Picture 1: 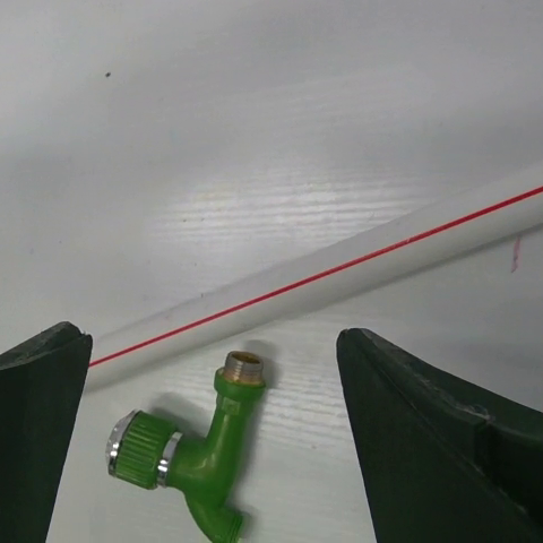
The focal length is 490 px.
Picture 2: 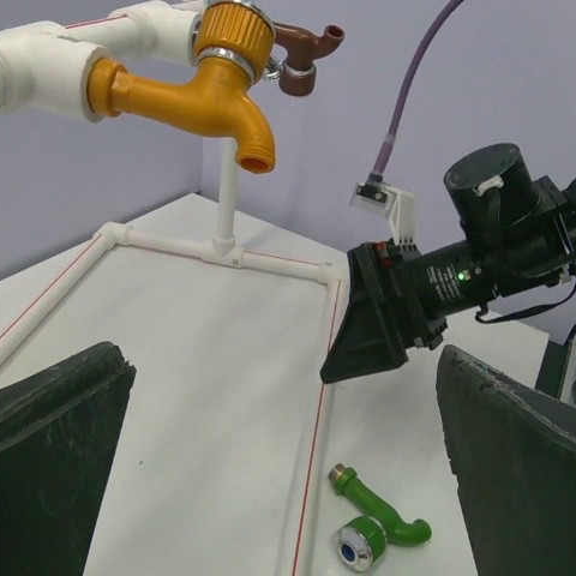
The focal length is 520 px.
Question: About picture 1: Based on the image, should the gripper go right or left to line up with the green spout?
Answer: left

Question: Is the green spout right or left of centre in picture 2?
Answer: right

